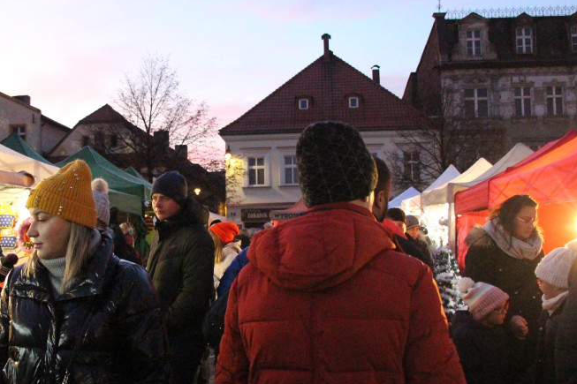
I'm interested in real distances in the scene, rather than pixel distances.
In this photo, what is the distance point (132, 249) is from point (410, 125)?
113 feet

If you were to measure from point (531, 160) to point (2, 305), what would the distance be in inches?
285

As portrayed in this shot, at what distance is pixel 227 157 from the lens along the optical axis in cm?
3386

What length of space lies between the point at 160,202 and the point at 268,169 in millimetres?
33319

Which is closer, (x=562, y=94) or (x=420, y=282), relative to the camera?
(x=420, y=282)

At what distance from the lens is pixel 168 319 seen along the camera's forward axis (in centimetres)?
371

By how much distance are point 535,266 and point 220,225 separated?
355 centimetres

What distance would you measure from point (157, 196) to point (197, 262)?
516 millimetres

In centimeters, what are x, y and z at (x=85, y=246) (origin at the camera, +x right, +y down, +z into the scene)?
(-83, 22, 233)

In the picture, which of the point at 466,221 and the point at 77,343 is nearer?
the point at 77,343

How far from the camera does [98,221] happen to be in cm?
360

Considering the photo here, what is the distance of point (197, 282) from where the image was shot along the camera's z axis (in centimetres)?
380

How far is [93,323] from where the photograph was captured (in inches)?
84.4

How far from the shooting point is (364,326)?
1566mm

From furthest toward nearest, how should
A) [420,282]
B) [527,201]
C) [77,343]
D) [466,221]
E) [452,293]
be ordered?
[466,221] → [452,293] → [527,201] → [77,343] → [420,282]

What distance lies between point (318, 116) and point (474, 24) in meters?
11.6

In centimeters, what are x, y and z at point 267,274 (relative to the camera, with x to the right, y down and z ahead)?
(-6, 23, 167)

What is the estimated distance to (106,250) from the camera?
237cm

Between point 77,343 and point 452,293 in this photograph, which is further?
point 452,293

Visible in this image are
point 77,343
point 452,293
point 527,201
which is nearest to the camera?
point 77,343

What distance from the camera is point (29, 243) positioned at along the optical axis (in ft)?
9.65

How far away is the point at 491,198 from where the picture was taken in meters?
8.23

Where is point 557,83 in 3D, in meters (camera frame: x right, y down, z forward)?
(16.63, -6.69, 39.56)
